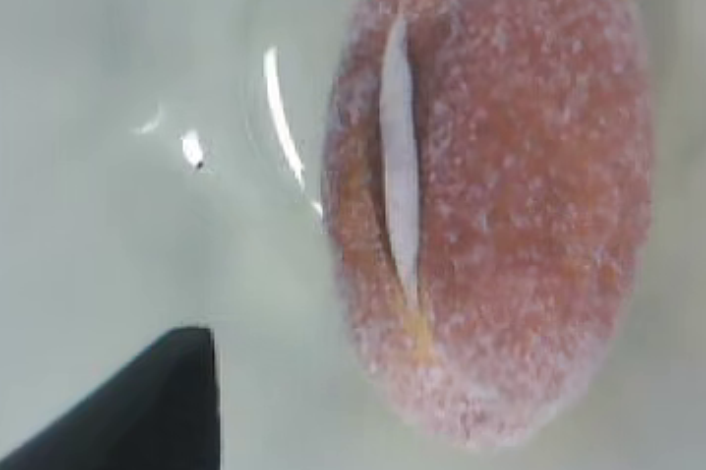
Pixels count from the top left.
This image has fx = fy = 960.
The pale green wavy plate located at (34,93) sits 121 mm from the gripper's fingertips.
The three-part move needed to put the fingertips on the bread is 1 mm to the right, 11 mm up and 47 mm forward.
